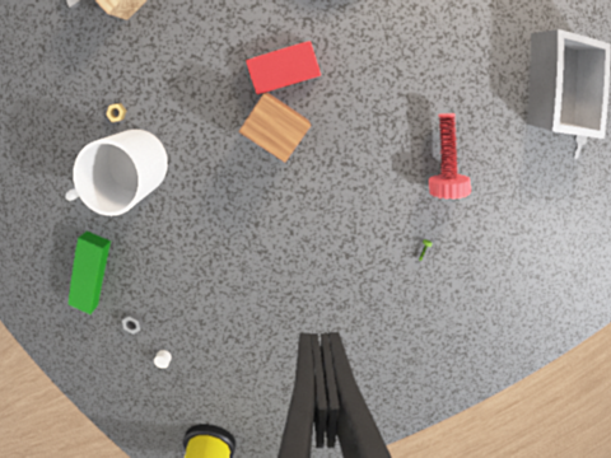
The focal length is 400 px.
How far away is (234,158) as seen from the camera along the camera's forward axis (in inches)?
17.75

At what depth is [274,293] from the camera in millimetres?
512

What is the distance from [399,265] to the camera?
503 millimetres

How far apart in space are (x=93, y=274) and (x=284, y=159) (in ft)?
0.959

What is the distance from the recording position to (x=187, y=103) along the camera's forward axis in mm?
427

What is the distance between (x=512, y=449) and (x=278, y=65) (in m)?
2.550

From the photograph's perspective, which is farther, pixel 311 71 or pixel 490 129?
pixel 490 129

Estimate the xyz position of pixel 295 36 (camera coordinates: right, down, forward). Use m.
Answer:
(-0.008, -0.210, 0.405)

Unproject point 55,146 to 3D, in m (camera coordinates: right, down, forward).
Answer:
(-0.316, -0.105, 0.436)

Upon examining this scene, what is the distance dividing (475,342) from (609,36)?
48.3cm

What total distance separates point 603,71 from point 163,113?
524 mm

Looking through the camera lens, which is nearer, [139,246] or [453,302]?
[139,246]

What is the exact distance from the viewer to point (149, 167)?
1.286ft

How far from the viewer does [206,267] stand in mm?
498

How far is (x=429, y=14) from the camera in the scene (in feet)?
1.302

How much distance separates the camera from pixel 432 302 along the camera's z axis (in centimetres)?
52.4
